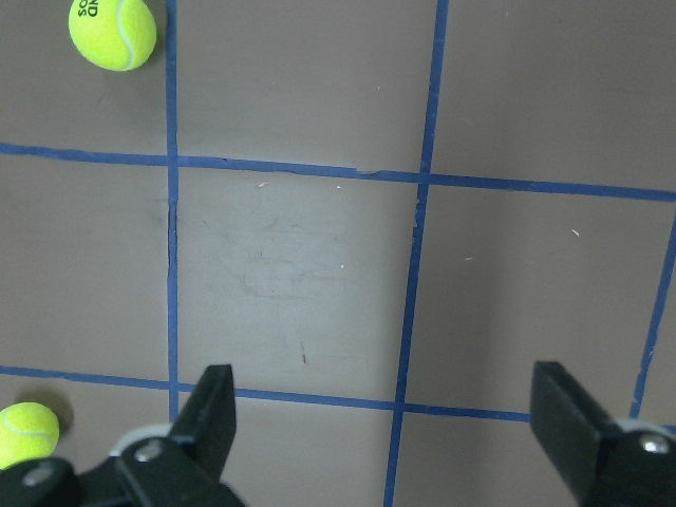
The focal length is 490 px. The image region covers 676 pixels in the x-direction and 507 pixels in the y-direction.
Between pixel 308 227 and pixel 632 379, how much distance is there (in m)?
0.358

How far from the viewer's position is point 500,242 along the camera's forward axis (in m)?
0.470

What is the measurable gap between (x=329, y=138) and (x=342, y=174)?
0.035 metres

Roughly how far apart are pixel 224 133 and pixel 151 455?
0.399m

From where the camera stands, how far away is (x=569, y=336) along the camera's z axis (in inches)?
19.21

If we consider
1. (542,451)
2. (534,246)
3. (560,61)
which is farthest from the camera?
(542,451)

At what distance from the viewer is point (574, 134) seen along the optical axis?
44.4cm

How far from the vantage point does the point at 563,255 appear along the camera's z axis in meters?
0.470

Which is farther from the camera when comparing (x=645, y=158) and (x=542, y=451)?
(x=542, y=451)

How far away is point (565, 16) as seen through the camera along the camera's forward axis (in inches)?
16.64

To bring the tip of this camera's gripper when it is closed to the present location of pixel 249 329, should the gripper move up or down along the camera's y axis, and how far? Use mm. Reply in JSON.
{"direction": "down", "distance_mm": 40}

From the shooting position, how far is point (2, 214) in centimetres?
48.7

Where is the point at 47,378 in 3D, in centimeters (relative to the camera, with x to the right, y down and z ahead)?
(-32.0, 13.6, 52.6)

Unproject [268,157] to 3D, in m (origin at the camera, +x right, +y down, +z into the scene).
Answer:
(-0.073, -0.088, 0.462)

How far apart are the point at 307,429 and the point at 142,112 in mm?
358

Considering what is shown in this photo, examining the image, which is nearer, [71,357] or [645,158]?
[645,158]

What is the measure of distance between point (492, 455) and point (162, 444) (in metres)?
0.494

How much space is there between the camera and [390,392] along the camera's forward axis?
1.676 feet

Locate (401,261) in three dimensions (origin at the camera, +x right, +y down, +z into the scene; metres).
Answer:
(0.053, 0.009, 0.479)

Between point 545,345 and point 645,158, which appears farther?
point 545,345

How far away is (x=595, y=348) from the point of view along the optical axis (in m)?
0.489

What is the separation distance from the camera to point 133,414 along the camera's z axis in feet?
1.741

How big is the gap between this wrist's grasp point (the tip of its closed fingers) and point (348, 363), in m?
0.355

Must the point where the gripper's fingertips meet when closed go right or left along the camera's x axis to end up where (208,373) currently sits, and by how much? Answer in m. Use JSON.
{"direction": "left", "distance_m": 0.050}

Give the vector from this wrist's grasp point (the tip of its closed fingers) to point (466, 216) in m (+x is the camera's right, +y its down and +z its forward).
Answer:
(0.101, -0.072, 0.307)

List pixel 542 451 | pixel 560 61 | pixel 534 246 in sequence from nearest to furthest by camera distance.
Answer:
pixel 560 61 → pixel 534 246 → pixel 542 451

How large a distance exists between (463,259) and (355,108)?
175mm
